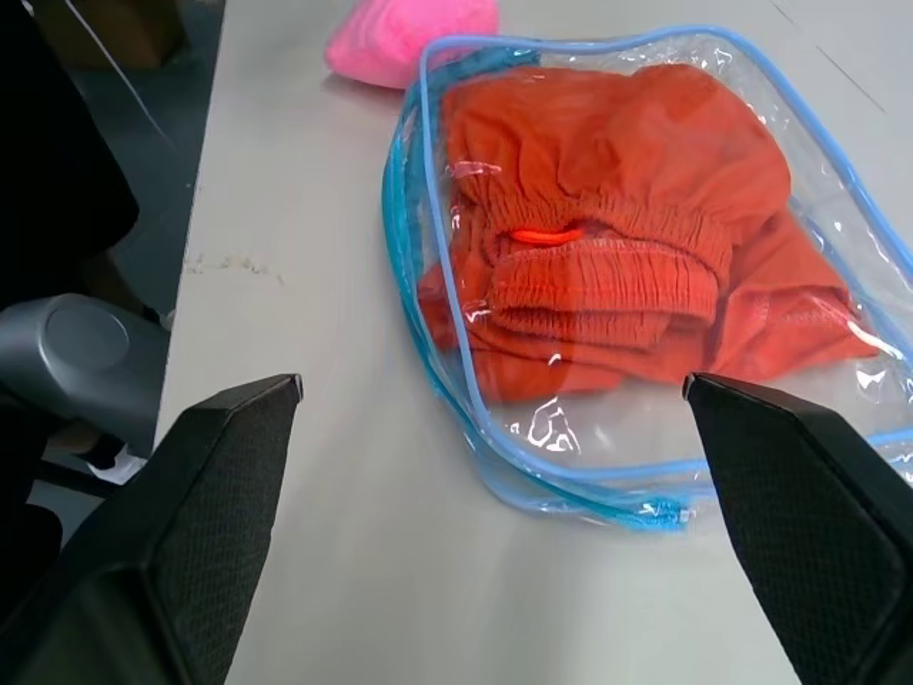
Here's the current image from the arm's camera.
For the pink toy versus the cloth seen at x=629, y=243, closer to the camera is the cloth.
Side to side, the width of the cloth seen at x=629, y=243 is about 149 millimetres.
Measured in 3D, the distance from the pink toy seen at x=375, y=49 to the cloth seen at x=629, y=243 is 178 millimetres.
